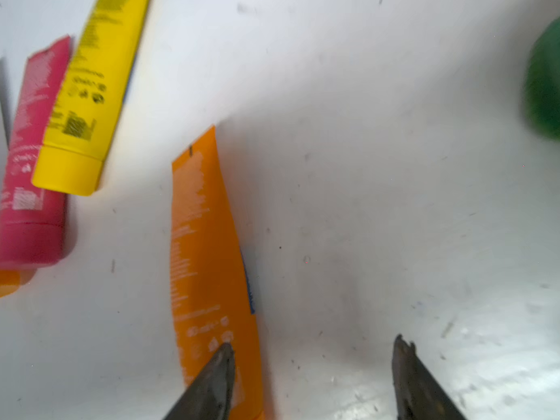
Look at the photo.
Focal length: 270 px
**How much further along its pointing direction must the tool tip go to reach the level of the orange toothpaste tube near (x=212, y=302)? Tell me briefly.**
2.5 cm along the approach axis.

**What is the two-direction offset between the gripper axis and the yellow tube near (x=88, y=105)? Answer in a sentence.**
Go 12.9 cm to the left and 6.2 cm up.

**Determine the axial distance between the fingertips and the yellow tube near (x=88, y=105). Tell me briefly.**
About 10.3 cm.

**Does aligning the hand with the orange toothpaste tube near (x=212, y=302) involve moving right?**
no

